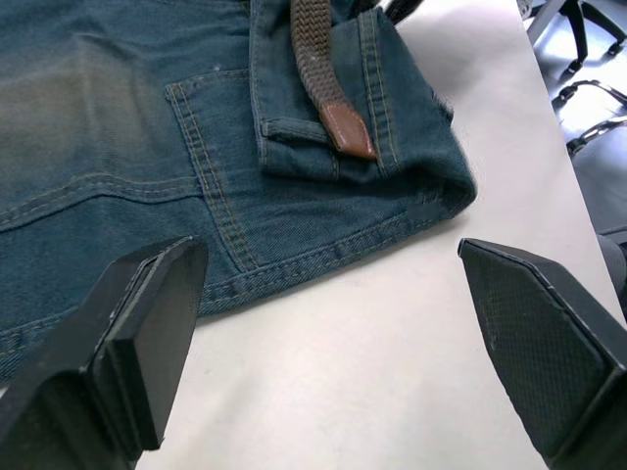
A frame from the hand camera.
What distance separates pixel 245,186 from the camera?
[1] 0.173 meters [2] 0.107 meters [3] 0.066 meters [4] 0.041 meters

1

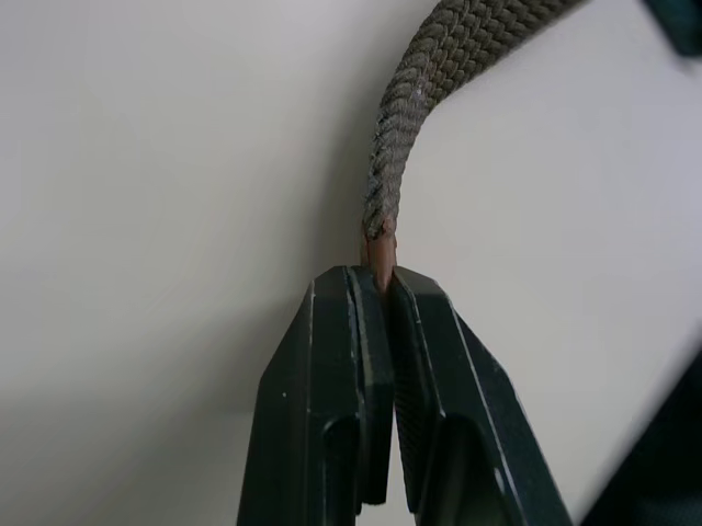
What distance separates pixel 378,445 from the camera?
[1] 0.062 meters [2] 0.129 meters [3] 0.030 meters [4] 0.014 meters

1

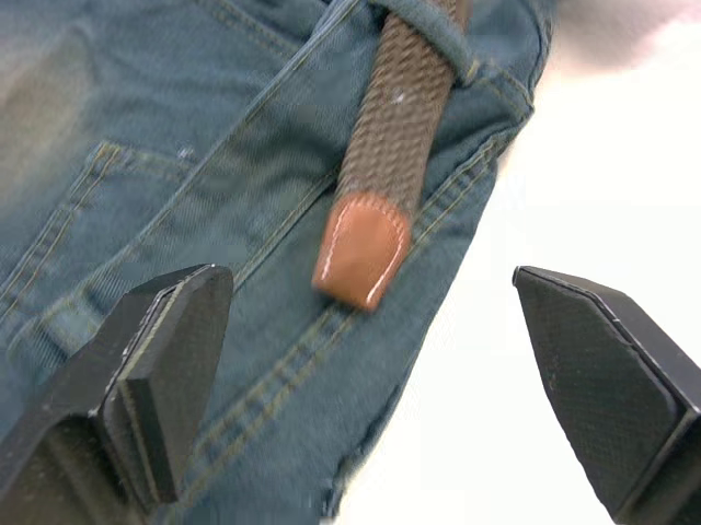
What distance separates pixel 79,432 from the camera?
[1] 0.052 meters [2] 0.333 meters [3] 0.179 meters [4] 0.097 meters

1

